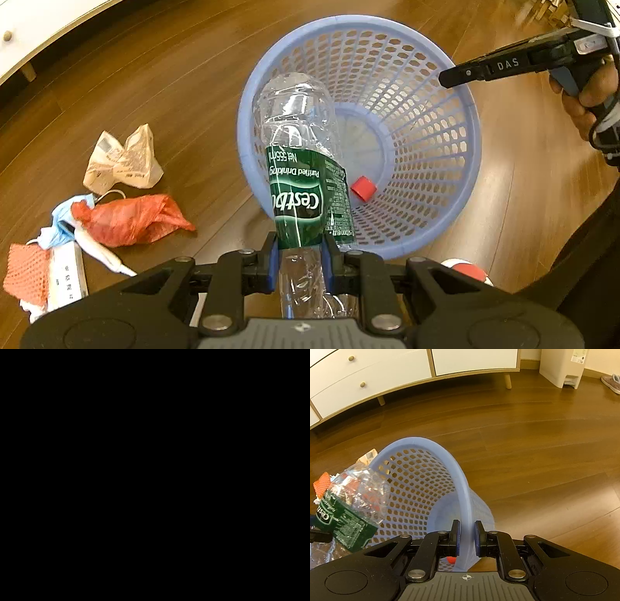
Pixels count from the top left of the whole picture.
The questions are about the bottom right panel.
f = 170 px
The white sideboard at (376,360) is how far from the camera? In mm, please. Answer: That's 565 mm.
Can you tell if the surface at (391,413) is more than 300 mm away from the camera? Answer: yes
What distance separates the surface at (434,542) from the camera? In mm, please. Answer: 81 mm or so.
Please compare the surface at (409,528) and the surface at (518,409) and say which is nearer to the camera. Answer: The surface at (409,528), it seems.
